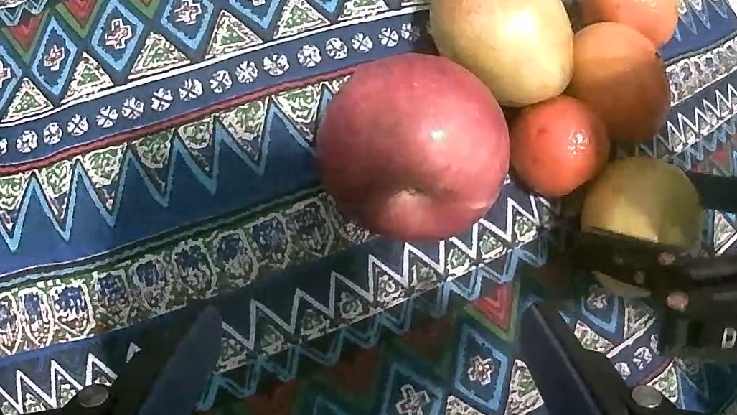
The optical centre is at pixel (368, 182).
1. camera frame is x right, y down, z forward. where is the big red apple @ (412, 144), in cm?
(1.4, -1.3, 13.5)
